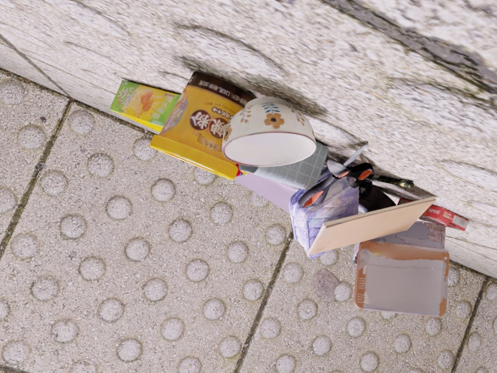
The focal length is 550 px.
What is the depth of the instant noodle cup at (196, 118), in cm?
73.0
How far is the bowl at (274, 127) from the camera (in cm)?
67.0
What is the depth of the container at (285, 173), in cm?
89.1
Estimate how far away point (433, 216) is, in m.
1.14
